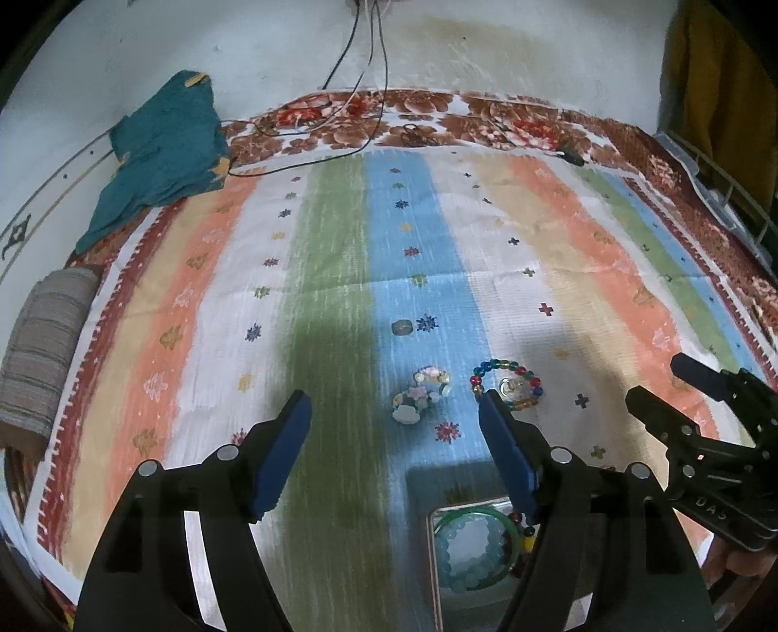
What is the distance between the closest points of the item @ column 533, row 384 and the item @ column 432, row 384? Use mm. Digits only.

21

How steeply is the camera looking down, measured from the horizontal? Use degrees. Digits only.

53

